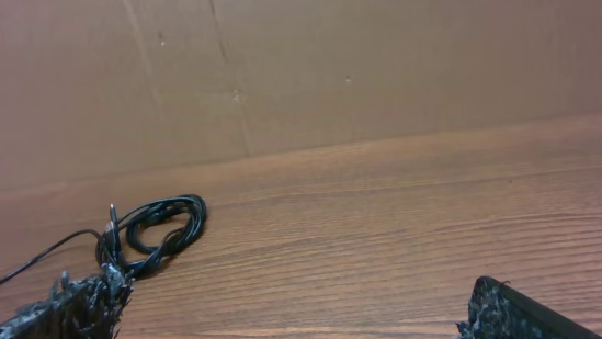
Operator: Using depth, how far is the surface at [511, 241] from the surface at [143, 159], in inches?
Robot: 24.1
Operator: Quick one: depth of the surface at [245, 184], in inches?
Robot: 21.8
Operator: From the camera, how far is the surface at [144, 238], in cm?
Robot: 46.9
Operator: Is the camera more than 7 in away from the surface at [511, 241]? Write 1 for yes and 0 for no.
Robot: 1
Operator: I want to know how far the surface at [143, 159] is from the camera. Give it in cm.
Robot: 67.7
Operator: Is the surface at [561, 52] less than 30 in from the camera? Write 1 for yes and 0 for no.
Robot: 1
